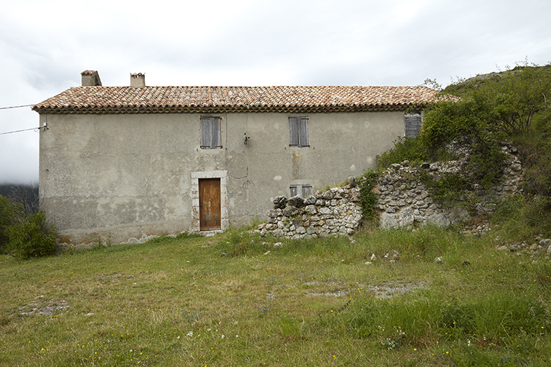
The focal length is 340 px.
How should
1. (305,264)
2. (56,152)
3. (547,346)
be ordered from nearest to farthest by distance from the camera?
(547,346) → (305,264) → (56,152)

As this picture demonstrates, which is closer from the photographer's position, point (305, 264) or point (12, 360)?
point (12, 360)

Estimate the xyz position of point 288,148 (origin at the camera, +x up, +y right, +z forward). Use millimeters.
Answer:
(1426, 504, 13742)

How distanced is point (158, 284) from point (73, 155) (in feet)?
29.9

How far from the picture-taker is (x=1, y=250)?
14930mm

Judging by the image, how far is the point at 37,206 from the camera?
1279 cm

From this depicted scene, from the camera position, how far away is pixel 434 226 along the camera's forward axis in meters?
8.49

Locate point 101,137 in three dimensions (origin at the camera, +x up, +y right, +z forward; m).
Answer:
(1.73, -6.62, 13.02)

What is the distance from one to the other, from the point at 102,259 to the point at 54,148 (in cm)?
555

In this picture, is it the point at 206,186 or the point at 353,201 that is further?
the point at 206,186

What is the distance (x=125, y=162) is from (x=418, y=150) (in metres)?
10.8

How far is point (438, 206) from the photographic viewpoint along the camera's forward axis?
898 centimetres

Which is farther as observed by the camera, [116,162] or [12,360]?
[116,162]

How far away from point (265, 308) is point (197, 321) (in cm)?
88

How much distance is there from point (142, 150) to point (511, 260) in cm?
1201

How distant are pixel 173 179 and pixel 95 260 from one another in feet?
14.2

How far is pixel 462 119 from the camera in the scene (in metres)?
8.55

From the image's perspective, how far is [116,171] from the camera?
42.6 ft

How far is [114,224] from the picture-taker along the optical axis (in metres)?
12.8

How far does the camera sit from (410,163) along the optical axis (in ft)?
31.2

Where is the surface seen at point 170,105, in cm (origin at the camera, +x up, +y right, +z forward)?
(298, -399, 1299)

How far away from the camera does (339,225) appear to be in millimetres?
9109

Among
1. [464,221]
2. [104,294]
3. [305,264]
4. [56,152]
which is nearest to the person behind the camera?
[104,294]
